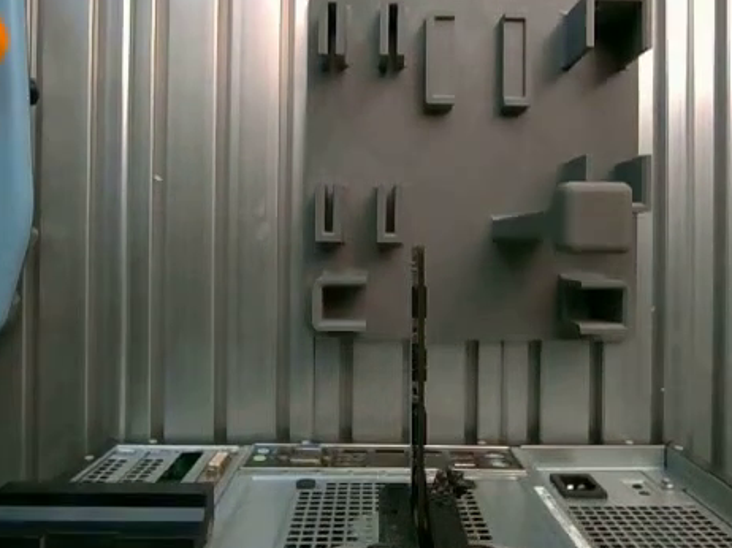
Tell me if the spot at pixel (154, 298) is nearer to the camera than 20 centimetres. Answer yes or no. no
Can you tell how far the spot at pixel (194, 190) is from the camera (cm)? 39.2 centimetres
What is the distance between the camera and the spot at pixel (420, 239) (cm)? 38.8 centimetres
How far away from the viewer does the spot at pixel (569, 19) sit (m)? 0.373 metres
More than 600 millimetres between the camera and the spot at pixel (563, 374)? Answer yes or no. no
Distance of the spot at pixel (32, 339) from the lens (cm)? 39.9 centimetres
